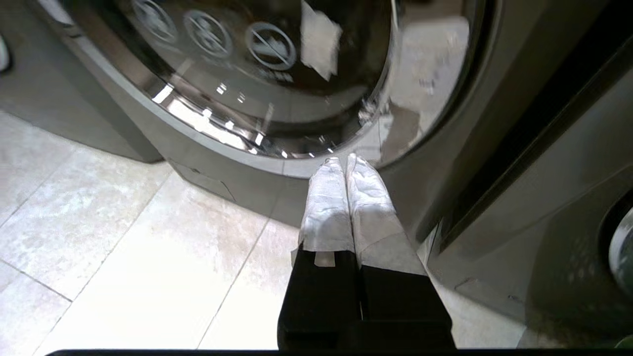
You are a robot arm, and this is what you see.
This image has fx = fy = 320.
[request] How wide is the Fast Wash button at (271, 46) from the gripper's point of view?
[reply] about 0.058 meters
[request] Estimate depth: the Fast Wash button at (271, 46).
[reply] about 0.341 meters
